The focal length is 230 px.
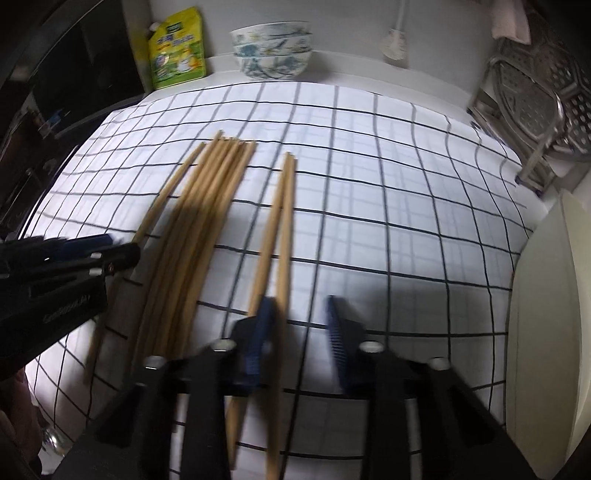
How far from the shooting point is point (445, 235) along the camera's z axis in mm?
151

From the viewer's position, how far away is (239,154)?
18.4 cm

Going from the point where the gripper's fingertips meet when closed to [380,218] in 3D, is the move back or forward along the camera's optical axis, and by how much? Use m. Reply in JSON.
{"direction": "forward", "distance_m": 0.027}

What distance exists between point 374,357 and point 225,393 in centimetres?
5.3

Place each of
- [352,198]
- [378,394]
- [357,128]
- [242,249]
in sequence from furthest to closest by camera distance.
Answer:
[357,128] > [352,198] > [242,249] > [378,394]

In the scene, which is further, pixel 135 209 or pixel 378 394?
pixel 135 209

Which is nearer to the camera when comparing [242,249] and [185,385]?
[185,385]

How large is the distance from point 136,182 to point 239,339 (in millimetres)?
192

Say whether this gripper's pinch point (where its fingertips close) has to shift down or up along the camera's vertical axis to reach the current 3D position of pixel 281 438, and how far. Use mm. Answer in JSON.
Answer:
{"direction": "down", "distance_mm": 63}

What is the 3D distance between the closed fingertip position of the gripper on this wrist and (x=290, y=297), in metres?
0.011

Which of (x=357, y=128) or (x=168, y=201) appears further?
(x=357, y=128)

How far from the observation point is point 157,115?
23.4 centimetres

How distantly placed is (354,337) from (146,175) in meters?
0.222

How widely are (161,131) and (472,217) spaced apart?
353 mm

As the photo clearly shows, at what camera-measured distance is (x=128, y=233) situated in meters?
0.147

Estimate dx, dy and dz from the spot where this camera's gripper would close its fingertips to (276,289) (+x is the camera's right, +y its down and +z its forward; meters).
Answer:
(-0.013, -0.015, 0.001)

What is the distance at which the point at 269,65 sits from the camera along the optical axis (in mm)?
225

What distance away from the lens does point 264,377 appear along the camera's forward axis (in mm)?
107

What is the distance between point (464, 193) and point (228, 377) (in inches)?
9.42

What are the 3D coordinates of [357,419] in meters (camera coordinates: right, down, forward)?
(0.033, 0.091, 0.095)

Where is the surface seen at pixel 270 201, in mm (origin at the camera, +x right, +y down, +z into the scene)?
(-19, -36, 162)

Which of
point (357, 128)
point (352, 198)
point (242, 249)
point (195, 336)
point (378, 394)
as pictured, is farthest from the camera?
point (357, 128)

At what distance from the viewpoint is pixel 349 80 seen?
300 millimetres

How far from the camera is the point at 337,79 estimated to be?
0.976 ft

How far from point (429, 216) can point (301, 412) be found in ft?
0.544

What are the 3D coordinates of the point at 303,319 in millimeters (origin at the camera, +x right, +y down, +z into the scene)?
(4, 38, 123)

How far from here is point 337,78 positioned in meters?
0.300
